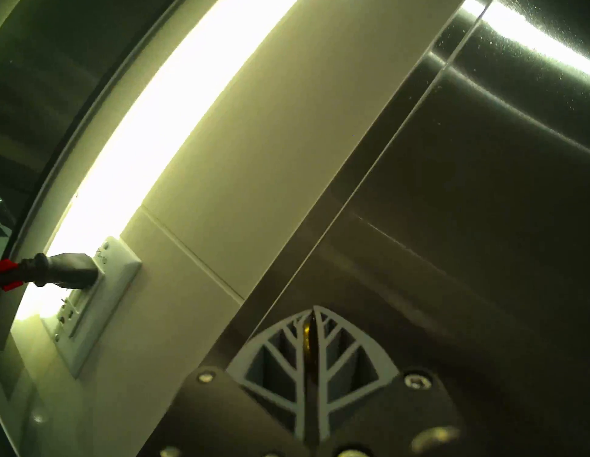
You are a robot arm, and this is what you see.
**Question:** Give me the range from the camera to the point at (x=105, y=248). Roughly is fine. Reply in plain English.
**Answer:** That's 22 cm.

**Question:** Report the depth value at the point at (x=502, y=163). Roughly is fine. Reply in plain English.
**Answer:** 15 cm.

**Question:** How far is the point at (x=119, y=128) from where the picture was taken? Roughly is fine. Reply in plain English.
**Answer:** Approximately 22 cm.

**Question:** Depth of the point at (x=405, y=272) from the viewer? Roughly is fine. Reply in plain English.
**Answer:** I'd say 15 cm.

**Question:** Give me the range from the camera to the point at (x=258, y=450). Roughly is fine. Reply in plain English.
**Answer:** Around 5 cm.

